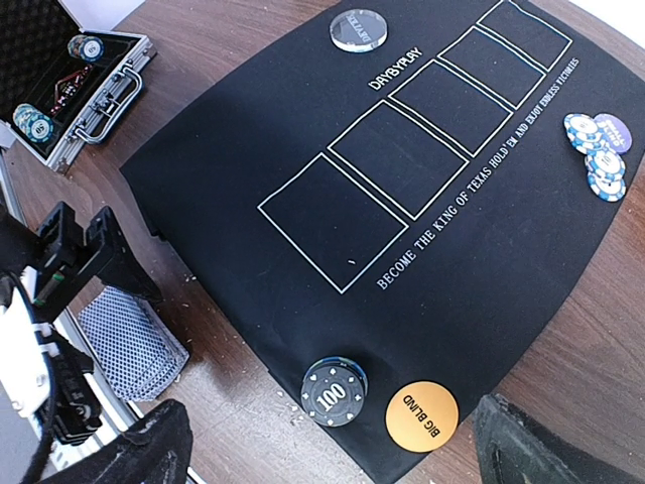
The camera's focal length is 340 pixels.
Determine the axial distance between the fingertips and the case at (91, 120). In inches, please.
11.6 in in the pointing direction.

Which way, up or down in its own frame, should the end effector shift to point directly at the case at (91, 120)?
Move the gripper up.

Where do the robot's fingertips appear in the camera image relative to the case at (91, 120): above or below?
The robot's fingertips appear below the case at (91, 120) in the camera image.

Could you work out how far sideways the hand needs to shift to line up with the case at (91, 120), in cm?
My estimate is 28.7 cm left.

